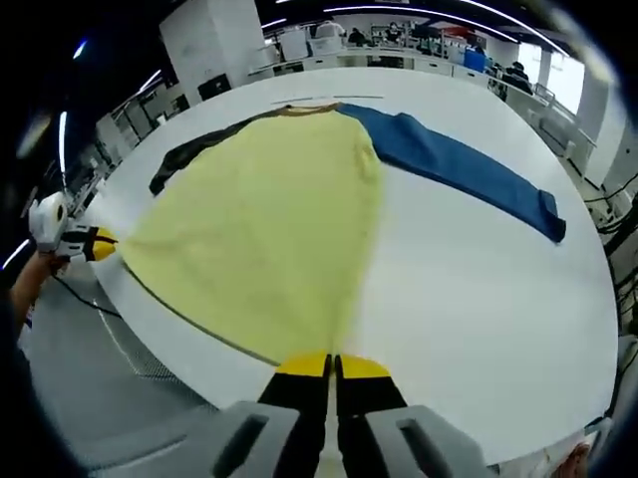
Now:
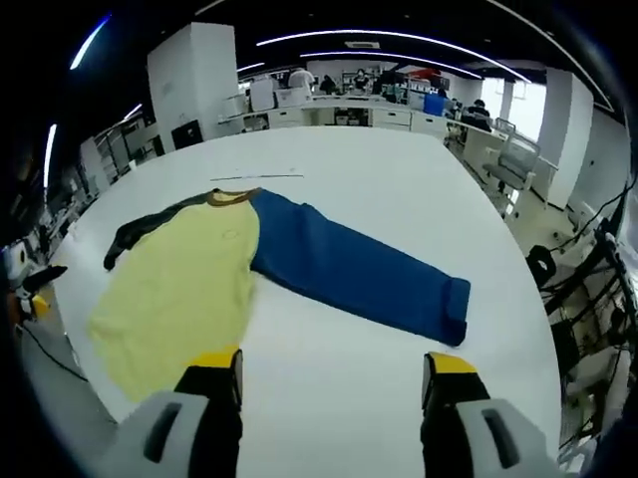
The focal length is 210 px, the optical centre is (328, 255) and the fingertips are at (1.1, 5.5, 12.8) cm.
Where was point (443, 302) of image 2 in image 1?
[541, 206]
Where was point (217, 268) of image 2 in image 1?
[326, 155]
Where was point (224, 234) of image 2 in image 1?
[320, 132]
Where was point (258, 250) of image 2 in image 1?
[372, 140]
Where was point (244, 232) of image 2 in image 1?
[346, 129]
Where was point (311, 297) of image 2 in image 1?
[439, 181]
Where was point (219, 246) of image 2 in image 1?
[319, 140]
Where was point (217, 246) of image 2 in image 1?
[316, 140]
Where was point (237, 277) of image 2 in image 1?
[360, 158]
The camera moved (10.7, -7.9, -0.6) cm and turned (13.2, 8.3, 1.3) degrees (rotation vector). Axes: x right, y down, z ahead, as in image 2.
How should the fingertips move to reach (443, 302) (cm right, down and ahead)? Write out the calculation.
Same point in image 1: (541, 206)
Lens distortion: too large to triangulate
Depth by eye ~ 20.3 cm
Right of the camera ~ 12.7 cm
Down from the camera ~ 5.2 cm
Offset = (right, down, depth) - fingertips = (12.7, 5.2, 20.3) - (1.1, 5.5, 12.8) = (11.6, -0.3, 7.5) cm
Between the fingers? no
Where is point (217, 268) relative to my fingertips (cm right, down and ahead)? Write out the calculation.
Same point in image 1: (326, 155)
Lens distortion: too large to triangulate
Depth by eye ~ 25.0 cm
Right of the camera ~ -14.6 cm
Down from the camera ~ 1.7 cm
Offset = (right, down, depth) - fingertips = (-14.6, 1.7, 25.0) - (1.1, 5.5, 12.8) = (-15.7, -3.8, 12.2) cm
Between the fingers? no
